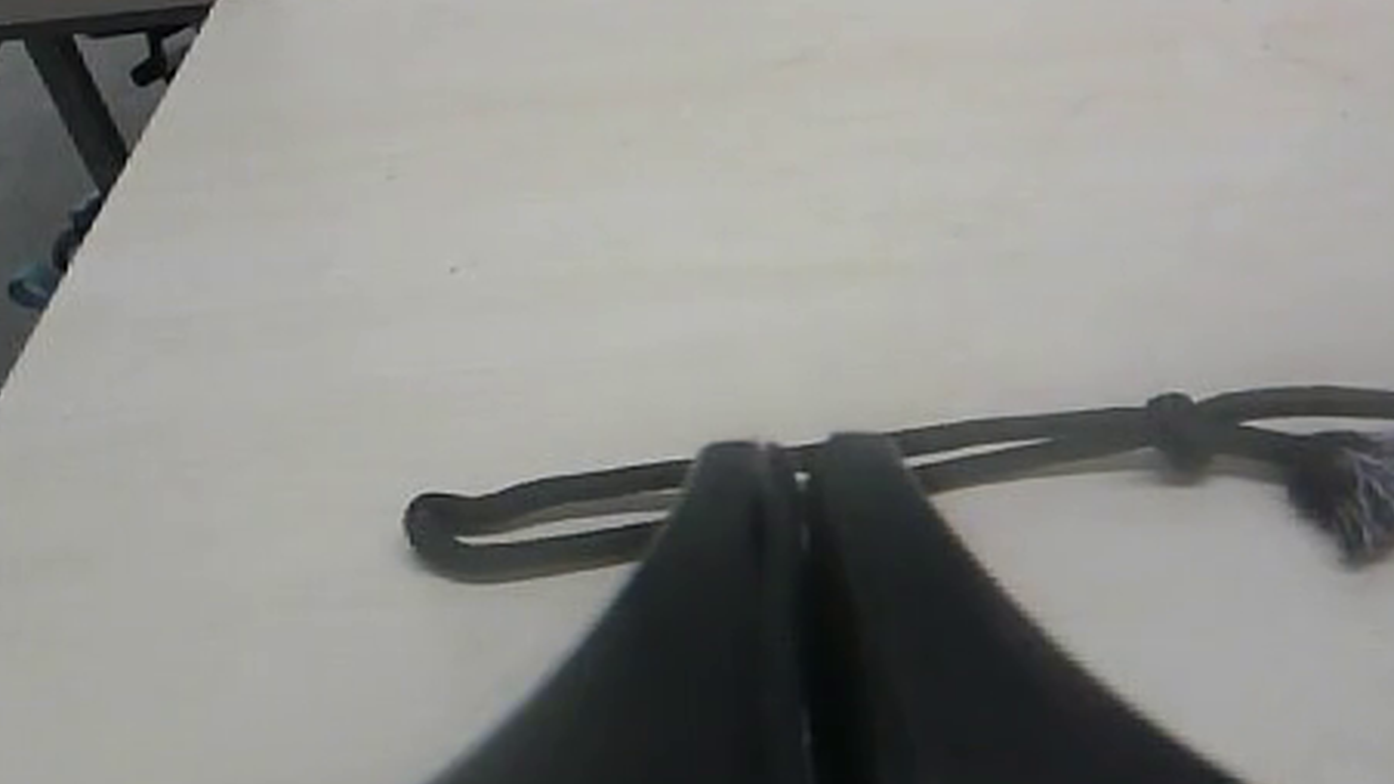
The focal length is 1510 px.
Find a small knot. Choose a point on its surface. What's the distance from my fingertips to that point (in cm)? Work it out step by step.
Where the fingertips would meet: at (810, 617), depth ~ 12.0 cm
Small knot: at (1176, 427), depth ~ 38.6 cm
Ahead = object depth - fingertip depth = 38.6 - 12.0 = 26.6 cm
Right of the fingertips ~ 9.6 cm
Down from the fingertips ~ 2.3 cm
Distance = sqrt(ahead**2 + right**2 + down**2) = sqrt(26.6**2 + 9.6**2 + 2.3**2) = 28.4 cm
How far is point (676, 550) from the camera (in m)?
0.096
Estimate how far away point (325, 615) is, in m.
0.362
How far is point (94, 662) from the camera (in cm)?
35.7
